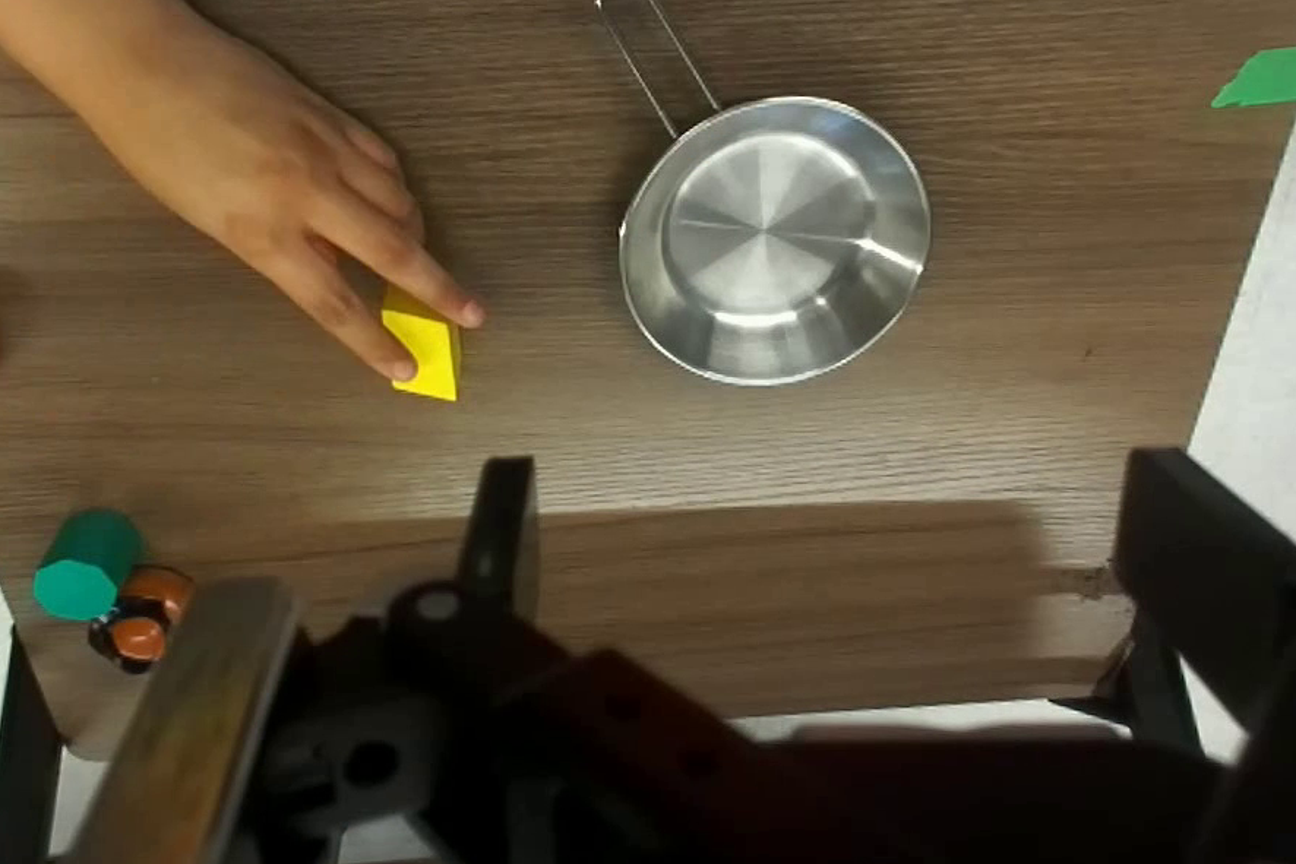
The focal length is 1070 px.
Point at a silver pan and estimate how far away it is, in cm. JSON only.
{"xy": [770, 236], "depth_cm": 47.8}
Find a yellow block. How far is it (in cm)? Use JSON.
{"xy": [432, 355], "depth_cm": 45.9}
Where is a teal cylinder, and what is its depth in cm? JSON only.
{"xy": [89, 563], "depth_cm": 50.2}
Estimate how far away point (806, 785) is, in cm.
7.9
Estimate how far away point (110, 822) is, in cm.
8.5
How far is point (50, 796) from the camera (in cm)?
59.9
